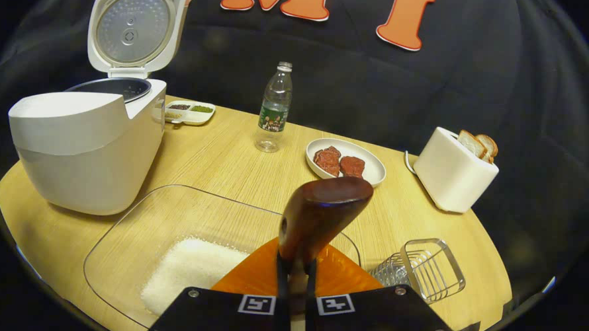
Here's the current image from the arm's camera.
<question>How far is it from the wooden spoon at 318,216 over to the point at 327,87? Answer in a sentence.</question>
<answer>The real-world distance between the wooden spoon at 318,216 and the point at 327,87 is approximately 632 mm.</answer>
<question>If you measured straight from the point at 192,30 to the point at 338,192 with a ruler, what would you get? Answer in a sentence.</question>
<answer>The 3D distance between the point at 192,30 and the point at 338,192 comes to 794 mm.</answer>
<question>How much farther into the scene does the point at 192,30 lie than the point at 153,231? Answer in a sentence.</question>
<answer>The front-to-back separation from the point at 153,231 back to the point at 192,30 is 294 mm.</answer>
